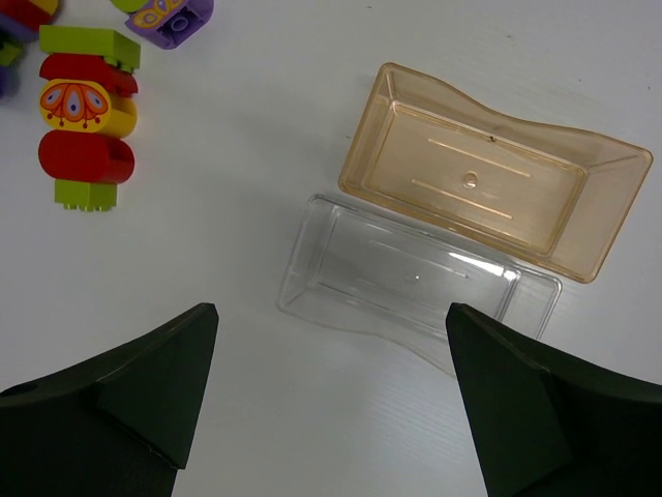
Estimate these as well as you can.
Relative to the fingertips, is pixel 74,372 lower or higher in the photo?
lower
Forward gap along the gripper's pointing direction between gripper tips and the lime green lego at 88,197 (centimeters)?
16.3 centimeters
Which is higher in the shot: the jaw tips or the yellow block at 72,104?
the yellow block at 72,104
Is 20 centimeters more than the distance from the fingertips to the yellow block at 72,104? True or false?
false
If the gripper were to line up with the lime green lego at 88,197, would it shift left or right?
left
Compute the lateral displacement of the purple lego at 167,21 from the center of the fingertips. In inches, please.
left 4.7 inches
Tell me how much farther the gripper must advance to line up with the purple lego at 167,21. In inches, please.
9.4 inches
